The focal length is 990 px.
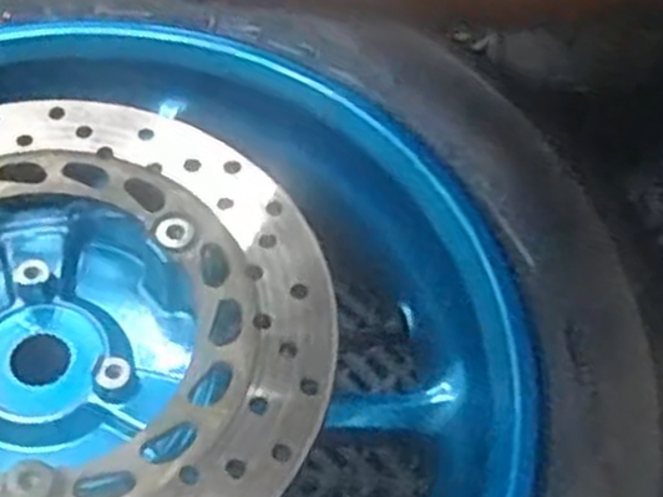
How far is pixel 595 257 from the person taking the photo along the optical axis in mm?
409

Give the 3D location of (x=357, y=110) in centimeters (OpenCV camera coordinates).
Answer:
(1.1, -6.3, 46.7)

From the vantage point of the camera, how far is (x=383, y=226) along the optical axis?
46.5cm

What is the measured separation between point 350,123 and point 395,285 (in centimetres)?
7.8

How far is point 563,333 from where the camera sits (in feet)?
1.30

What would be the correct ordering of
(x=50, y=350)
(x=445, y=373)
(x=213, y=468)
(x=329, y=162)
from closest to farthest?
(x=213, y=468) < (x=50, y=350) < (x=445, y=373) < (x=329, y=162)

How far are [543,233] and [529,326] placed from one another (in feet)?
0.14

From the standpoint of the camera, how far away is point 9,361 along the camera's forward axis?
37.6cm

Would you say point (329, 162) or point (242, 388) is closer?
point (242, 388)

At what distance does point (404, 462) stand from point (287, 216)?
0.16 meters

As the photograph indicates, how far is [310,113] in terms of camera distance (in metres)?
0.48

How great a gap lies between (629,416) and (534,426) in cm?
3.3

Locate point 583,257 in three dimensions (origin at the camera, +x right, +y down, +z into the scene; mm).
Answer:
(100, 4, 411)

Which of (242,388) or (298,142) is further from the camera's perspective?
(298,142)

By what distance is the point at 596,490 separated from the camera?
355mm

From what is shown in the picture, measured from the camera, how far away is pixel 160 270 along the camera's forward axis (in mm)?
405

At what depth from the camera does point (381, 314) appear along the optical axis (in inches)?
18.12

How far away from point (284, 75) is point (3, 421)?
216 mm

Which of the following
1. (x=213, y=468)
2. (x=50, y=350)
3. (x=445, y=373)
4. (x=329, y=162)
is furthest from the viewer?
(x=329, y=162)

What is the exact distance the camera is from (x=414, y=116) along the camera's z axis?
0.45m

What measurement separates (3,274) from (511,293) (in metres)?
0.21

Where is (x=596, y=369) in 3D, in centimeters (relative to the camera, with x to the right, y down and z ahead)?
(9.8, 4.6, 38.3)

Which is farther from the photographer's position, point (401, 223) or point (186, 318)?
point (401, 223)
